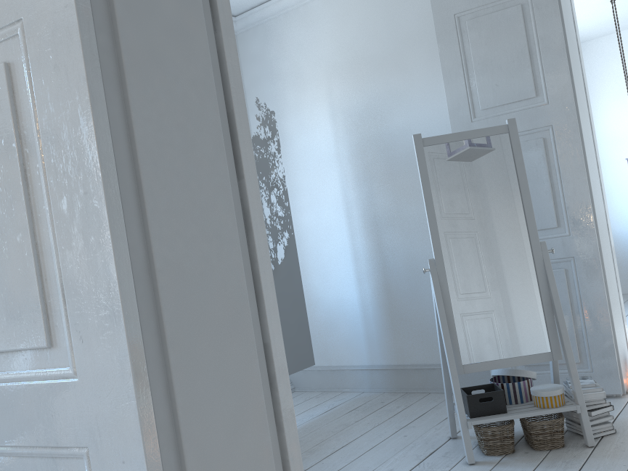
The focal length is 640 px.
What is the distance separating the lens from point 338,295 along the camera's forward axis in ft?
14.9

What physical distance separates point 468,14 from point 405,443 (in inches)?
93.2

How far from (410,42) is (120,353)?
348 cm

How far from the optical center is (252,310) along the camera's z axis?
1.25m

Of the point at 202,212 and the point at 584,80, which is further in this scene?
the point at 584,80

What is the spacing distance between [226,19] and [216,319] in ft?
1.97

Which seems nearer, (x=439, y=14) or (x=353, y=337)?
(x=439, y=14)

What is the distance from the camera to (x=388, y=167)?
422cm

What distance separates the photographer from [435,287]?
2981mm

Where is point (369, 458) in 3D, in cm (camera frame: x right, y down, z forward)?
(26, 107, 308)

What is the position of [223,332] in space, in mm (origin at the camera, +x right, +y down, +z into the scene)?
(-163, 177, 1163)

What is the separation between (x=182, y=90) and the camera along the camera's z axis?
3.83 ft

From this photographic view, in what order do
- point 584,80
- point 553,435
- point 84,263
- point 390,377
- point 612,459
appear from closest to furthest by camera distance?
1. point 84,263
2. point 612,459
3. point 553,435
4. point 584,80
5. point 390,377

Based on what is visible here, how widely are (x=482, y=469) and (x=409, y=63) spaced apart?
97.6 inches

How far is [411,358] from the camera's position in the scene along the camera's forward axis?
13.9ft

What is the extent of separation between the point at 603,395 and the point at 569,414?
0.65 ft

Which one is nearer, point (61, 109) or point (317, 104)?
point (61, 109)

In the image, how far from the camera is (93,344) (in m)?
1.03

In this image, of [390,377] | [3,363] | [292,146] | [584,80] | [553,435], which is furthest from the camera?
[292,146]

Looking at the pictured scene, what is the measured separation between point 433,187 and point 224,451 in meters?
2.15

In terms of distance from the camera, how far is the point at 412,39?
13.3ft

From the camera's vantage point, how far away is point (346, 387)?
4.53 meters

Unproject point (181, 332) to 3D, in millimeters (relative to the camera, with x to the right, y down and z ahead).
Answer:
(-225, 165, 1084)
